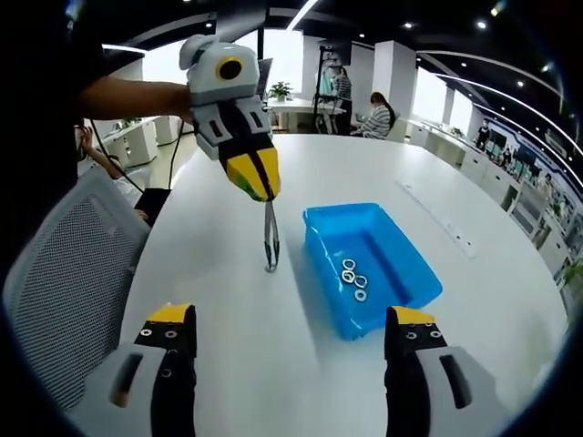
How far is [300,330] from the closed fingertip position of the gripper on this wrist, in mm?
74

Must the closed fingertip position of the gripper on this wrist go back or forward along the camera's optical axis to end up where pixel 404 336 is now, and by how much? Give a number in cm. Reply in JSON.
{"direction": "back", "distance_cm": 5.6}

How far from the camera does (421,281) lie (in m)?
0.186

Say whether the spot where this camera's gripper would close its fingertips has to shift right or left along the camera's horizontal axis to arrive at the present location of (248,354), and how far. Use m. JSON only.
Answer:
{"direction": "left", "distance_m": 0.047}

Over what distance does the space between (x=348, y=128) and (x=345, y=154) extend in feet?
6.396

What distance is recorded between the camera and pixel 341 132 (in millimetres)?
2253

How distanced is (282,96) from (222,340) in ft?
10.689

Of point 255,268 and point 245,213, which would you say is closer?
point 255,268

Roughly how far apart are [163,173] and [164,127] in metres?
1.720

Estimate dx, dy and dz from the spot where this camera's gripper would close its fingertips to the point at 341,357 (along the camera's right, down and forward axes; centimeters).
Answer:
(4.5, 7.3, 2.9)

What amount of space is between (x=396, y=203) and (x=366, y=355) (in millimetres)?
330

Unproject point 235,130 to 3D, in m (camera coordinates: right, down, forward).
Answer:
(-0.058, -0.094, 0.175)

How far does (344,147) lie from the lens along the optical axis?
67.4cm

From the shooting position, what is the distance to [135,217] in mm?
254

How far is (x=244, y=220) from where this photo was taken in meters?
0.312

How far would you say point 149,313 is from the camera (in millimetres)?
167

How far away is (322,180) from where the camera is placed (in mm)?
436

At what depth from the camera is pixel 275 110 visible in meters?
1.952

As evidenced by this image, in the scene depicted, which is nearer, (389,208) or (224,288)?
(224,288)

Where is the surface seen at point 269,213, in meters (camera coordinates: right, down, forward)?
(-0.022, -0.009, 0.181)

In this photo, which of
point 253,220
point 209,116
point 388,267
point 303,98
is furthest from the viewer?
point 303,98

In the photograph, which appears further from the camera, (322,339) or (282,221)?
(282,221)

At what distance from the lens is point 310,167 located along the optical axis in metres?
0.496

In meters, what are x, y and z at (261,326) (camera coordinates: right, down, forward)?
(-0.032, 0.109, 0.180)

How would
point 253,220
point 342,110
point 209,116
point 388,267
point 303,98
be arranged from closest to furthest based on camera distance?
point 209,116, point 388,267, point 253,220, point 342,110, point 303,98

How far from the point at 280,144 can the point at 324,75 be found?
4.964ft

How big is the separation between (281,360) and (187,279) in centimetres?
15.3
